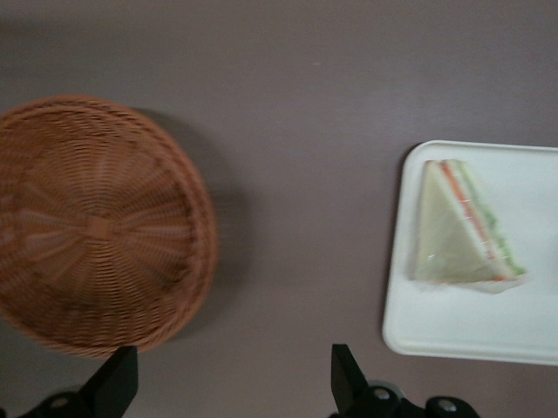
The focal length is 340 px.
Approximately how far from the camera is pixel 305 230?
1.351ft

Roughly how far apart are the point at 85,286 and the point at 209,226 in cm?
19.8

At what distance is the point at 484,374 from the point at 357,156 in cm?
32.7

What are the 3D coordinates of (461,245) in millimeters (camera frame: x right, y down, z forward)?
(192, 34, 358)

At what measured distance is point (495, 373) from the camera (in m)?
0.433

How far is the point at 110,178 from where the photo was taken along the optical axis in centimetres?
39.9

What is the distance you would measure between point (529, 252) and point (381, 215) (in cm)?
18.5

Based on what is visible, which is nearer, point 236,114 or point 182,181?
point 182,181

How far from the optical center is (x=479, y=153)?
0.389 metres

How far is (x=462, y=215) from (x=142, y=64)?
39.4cm

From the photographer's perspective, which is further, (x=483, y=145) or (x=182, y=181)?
(x=483, y=145)

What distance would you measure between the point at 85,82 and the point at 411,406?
449 millimetres

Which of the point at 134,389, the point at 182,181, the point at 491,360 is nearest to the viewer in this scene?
the point at 134,389

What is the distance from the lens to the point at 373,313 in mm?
426

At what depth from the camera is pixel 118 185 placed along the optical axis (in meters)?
0.400

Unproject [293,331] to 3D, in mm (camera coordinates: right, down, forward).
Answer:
(15, 152, 434)

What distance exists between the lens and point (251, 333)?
436 millimetres

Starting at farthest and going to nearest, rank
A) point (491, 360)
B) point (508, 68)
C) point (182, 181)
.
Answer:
point (491, 360)
point (508, 68)
point (182, 181)

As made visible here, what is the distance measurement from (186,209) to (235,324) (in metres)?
0.161

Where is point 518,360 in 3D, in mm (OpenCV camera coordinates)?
(300, 187, 426)

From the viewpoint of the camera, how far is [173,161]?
0.349 metres

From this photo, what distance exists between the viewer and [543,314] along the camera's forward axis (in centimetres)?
41.6
